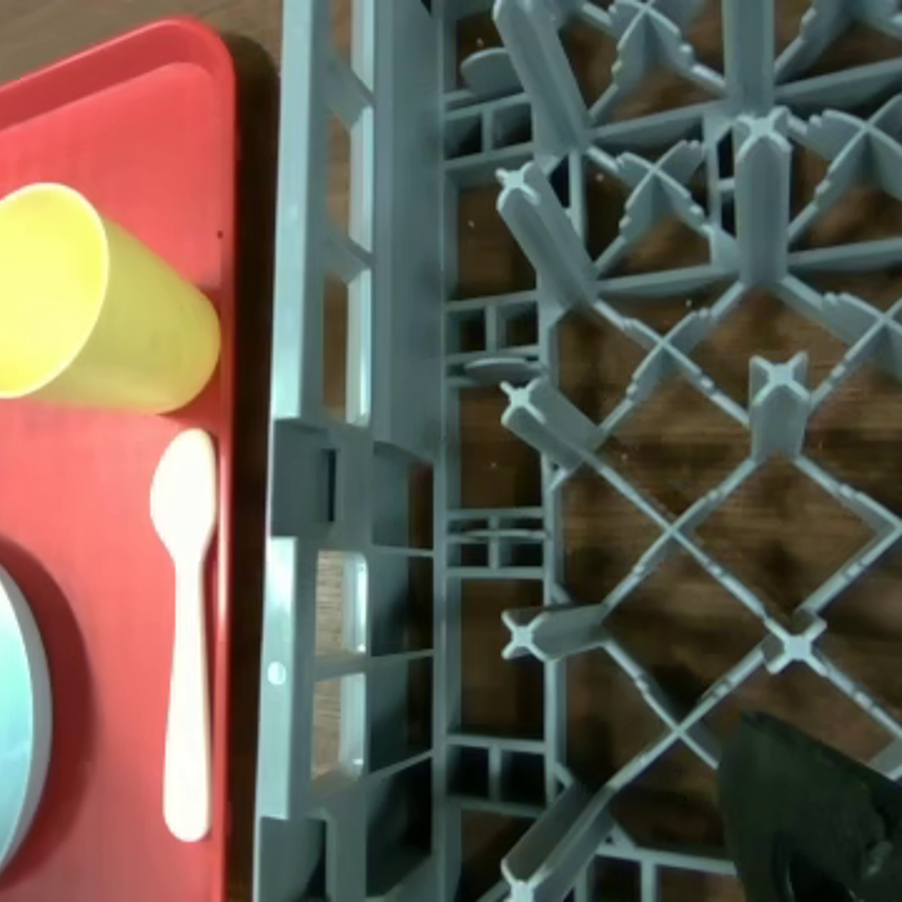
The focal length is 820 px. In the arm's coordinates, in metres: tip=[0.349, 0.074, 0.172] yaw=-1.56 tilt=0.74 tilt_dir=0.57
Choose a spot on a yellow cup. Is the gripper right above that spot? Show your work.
Yellow cup: at (66, 286)
Spot straight below the gripper: (586, 656)
Error right in the picture ≈ -0.183 m
Error up in the picture ≈ 0.137 m
Picture right, in the arm's axes = (cos(yaw), sin(yaw)) = (cos(-1.56), sin(-1.56)) = (0.011, -1.000)
Picture up, in the arm's axes = (-sin(yaw), cos(yaw)) = (1.000, 0.011)
Move = error right * picture right + error up * picture up = -0.183 * (0.011, -1.000) + 0.137 * (1.000, 0.011) = (0.135, 0.185) m
Target = tip + move = (0.349, 0.074) + (0.135, 0.185) = (0.484, 0.259) m
Length of the move = sqrt(0.135^2 + 0.185^2) = 0.229 m
Lined up (within 0.02 m)? 0.229 >= 0.02, so no
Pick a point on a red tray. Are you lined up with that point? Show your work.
Red tray: at (108, 124)
Spot straight below the gripper: (586, 656)
Error right in the picture ≈ -0.211 m
Error up in the picture ≈ 0.241 m
Picture right, in the arm's axes = (cos(yaw), sin(yaw)) = (cos(-1.56), sin(-1.56)) = (0.011, -1.000)
Picture up, in the arm's axes = (-sin(yaw), cos(yaw)) = (1.000, 0.011)
Move = error right * picture right + error up * picture up = -0.211 * (0.011, -1.000) + 0.241 * (1.000, 0.011) = (0.239, 0.214) m
Target = tip + move = (0.349, 0.074) + (0.239, 0.214) = (0.588, 0.288) m
Length of the move = sqrt(0.239^2 + 0.214^2) = 0.321 m
Lined up (within 0.02 m)? 0.321 >= 0.02, so no
